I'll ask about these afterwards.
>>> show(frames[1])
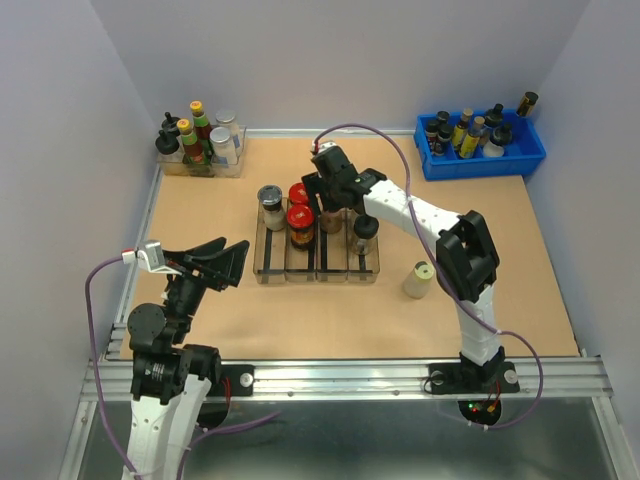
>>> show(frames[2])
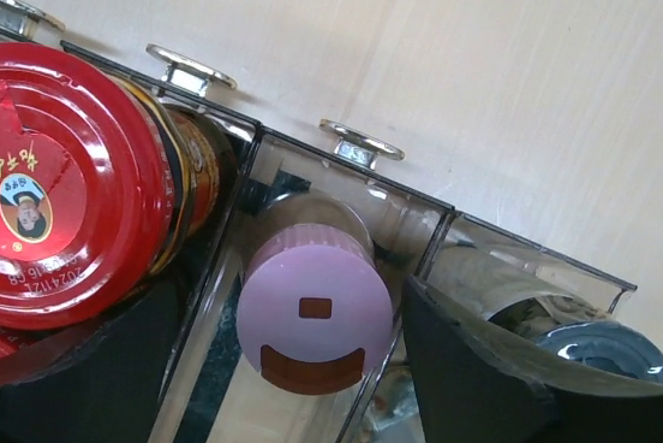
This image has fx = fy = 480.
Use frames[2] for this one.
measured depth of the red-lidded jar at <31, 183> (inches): 4.0
